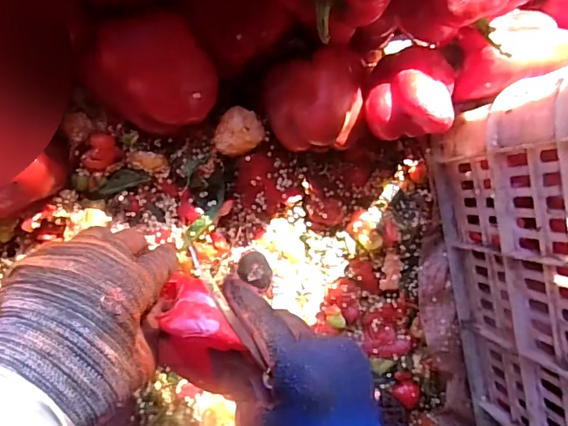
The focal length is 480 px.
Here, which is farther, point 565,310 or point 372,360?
point 372,360

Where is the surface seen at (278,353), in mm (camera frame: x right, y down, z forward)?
(-3, 72, 243)

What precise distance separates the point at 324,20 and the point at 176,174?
18.0cm

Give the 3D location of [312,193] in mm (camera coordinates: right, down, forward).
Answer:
(27, -19, 447)

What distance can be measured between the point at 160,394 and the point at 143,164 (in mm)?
208

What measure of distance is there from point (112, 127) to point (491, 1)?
0.32 meters

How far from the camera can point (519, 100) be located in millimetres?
360

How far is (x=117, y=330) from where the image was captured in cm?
23.9

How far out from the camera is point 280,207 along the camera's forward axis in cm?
45.1

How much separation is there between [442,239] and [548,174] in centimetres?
15.4

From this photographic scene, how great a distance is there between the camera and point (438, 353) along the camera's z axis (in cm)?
47.0

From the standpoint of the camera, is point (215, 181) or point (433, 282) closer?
point (215, 181)

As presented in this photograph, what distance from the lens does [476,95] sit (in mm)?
417

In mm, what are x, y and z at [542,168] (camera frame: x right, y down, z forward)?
(184, -31, 338)

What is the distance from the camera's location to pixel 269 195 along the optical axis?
44.6 cm

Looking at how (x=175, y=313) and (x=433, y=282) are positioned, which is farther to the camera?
(x=433, y=282)

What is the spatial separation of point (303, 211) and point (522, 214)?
0.611 ft

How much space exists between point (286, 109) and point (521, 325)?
261 mm

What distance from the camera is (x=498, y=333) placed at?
42.7cm

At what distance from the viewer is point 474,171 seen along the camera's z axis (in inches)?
16.49

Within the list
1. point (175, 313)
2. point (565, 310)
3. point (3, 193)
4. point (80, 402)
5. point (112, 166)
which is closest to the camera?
point (80, 402)

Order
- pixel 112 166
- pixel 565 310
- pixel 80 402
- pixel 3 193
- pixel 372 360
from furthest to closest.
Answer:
pixel 372 360
pixel 112 166
pixel 3 193
pixel 565 310
pixel 80 402

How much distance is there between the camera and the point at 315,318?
0.47m
